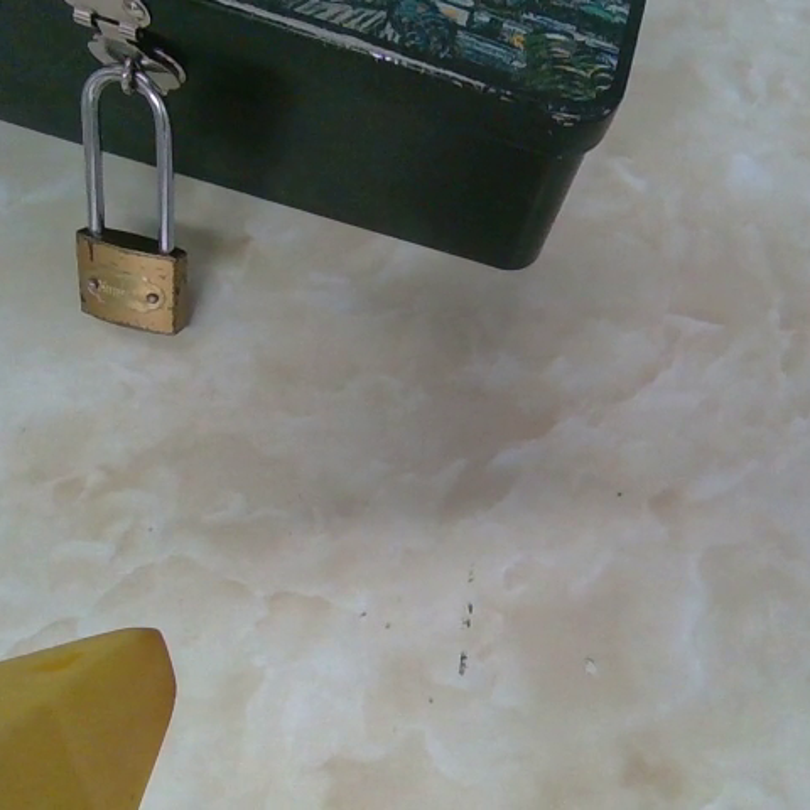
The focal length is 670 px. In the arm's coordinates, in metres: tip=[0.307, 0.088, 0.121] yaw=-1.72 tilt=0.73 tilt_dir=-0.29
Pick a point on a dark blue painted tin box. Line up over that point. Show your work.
Dark blue painted tin box: pixel (380, 118)
Going straight down, the gripper lands at: (450, 627)
Error right in the image ≈ -0.024 m
Error up in the image ≈ 0.128 m
Image right, in the arm's axes = (cos(yaw), sin(yaw)) = (cos(-1.72), sin(-1.72)) = (-0.149, -0.989)
Image up, in the arm's axes = (-sin(yaw), cos(yaw)) = (0.989, -0.149)
Move = error right × image right + error up × image up = -0.024 × (-0.149, -0.989) + 0.128 × (0.989, -0.149) = (0.130, 0.005) m
New position = tip + move = (0.307, 0.088) + (0.130, 0.005) = (0.437, 0.093) m
Distance to move = √(0.130² + 0.005²) = 0.130 m
Lined up before the move (within 0.02 m)? 0.130 ≥ 0.02, so no
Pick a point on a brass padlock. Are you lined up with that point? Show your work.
Brass padlock: pixel (130, 279)
Going straight down, the gripper lands at: (450, 627)
Error right in the image ≈ -0.098 m
Error up in the image ≈ 0.100 m
Image right, in the arm's axes = (cos(yaw), sin(yaw)) = (cos(-1.72), sin(-1.72)) = (-0.149, -0.989)
Image up, in the arm's axes = (-sin(yaw), cos(yaw)) = (0.989, -0.149)
Move = error right × image right + error up × image up = -0.098 × (-0.149, -0.989) + 0.100 × (0.989, -0.149) = (0.114, 0.082) m
New position = tip + move = (0.307, 0.088) + (0.114, 0.082) = (0.421, 0.170) m
Distance to move = √(0.114² + 0.082²) = 0.140 m
Lined up (within 0.02 m)? 0.140 ≥ 0.02, so no
